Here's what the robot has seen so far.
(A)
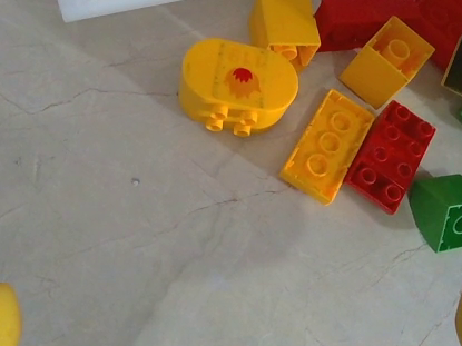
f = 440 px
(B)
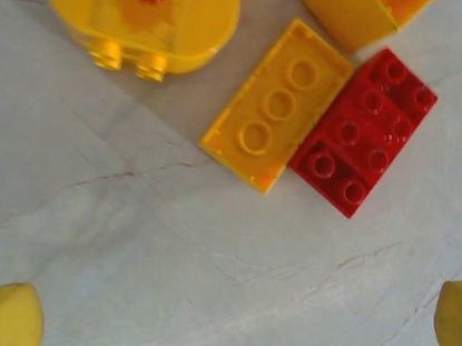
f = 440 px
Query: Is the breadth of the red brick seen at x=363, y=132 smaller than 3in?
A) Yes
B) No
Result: A
